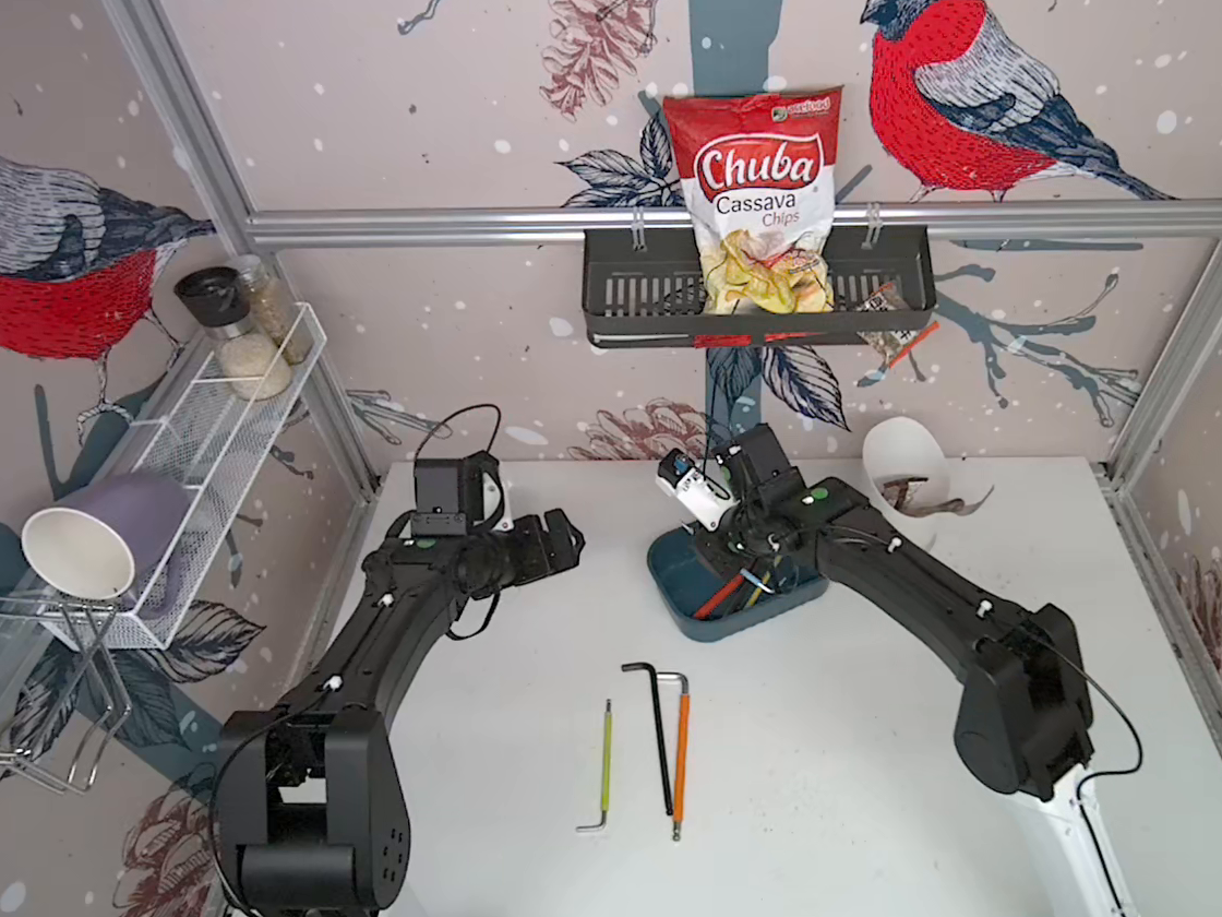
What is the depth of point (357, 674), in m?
0.52
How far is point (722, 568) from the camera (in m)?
0.87
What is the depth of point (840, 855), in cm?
87.3
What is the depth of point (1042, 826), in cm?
61.2
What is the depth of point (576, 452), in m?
1.26
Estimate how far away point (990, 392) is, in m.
1.20
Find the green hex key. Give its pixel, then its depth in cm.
(609, 723), 96.6 cm
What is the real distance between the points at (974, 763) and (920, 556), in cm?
17.0
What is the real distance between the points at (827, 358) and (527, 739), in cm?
67.0
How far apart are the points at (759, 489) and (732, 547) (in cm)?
10.8
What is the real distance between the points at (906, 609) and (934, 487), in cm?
45.6
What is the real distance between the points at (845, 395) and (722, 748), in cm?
56.9
